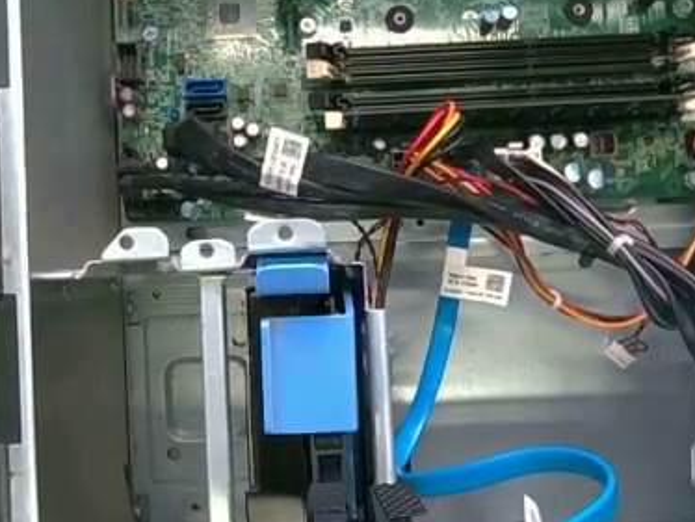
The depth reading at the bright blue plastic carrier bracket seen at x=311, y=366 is 166 mm.
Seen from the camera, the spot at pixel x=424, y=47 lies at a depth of 300 mm.
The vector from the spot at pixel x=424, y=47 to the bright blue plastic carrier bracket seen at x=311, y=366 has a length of 178 mm.
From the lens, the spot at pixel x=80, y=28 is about 248 mm away.
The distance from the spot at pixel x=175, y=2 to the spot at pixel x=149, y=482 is 206 mm.
